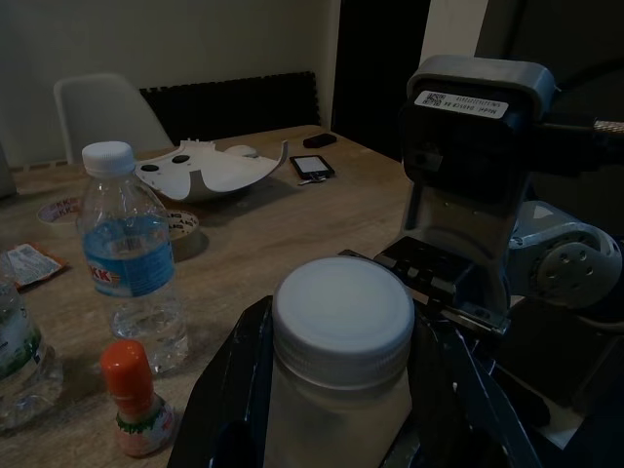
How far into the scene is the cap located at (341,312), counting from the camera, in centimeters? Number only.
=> 9.6
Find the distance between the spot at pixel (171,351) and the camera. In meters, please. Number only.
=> 0.339
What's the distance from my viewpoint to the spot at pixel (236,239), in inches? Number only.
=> 20.3
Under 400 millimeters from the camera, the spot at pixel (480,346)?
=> yep
